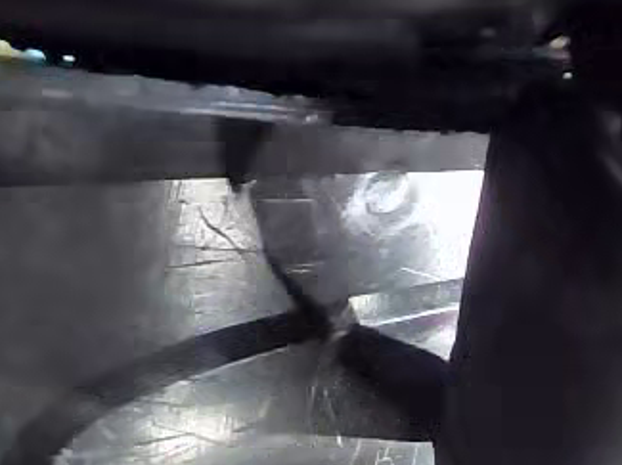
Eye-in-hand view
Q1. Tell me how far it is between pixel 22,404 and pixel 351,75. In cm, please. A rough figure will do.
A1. About 7 centimeters.

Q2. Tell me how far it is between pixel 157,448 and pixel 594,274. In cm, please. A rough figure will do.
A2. About 9 centimeters.

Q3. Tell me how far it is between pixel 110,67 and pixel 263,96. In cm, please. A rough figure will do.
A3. About 2 centimeters.

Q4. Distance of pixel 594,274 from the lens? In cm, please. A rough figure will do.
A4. About 4 centimeters.

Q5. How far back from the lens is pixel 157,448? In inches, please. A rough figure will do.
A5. About 4 inches.

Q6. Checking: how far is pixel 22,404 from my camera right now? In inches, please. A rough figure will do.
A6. About 4 inches.

